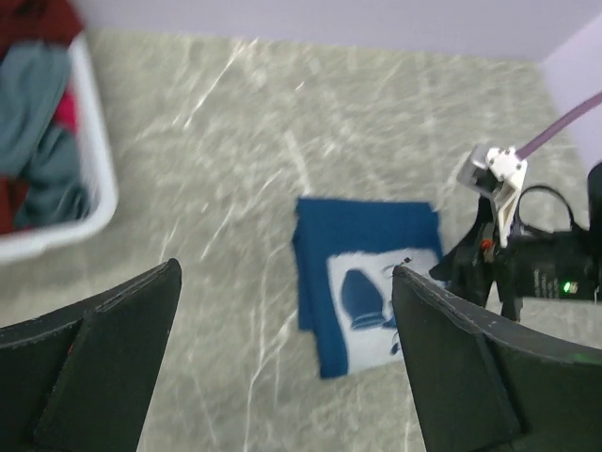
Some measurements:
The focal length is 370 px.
how far is the fabric at [39, 150] off the gripper centerline, left or right? I need it in centimeters.
left: 24.6
If we only count the gripper's forward direction, how far is the cloth at [350, 244] from the fingertips? I need it in centimeters. Digits only.
21.8
How far do the fingertips need to slide left or right to match up with the cloth at [350, 244]? I need it in centimeters.
right: 7.1
The fabric at [39, 150] — how far ahead of the fingertips along the approach axis? I need it in centimeters. Digits only.
19.4
